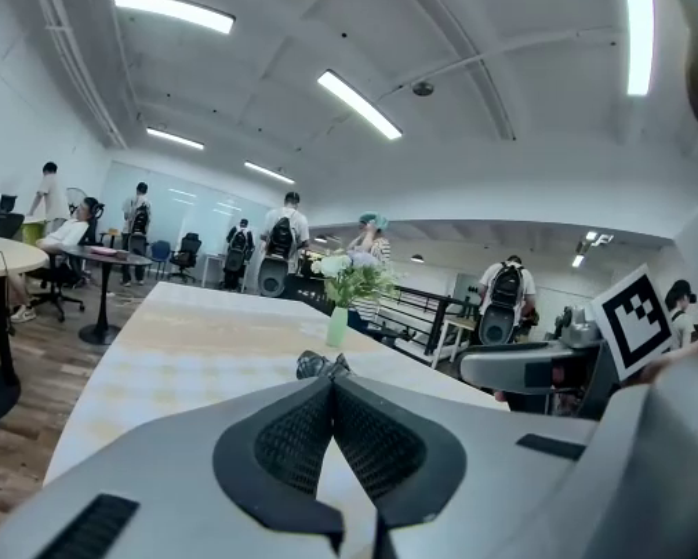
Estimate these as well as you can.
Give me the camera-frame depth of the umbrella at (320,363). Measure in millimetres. About 362 millimetres from the camera.
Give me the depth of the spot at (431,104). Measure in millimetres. About 2451 millimetres from the camera.
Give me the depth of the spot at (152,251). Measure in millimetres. About 3569 millimetres from the camera.
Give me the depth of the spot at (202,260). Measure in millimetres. About 4594 millimetres from the camera.
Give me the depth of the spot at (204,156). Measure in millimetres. About 4202 millimetres from the camera.
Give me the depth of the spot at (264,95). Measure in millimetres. About 2937 millimetres from the camera.
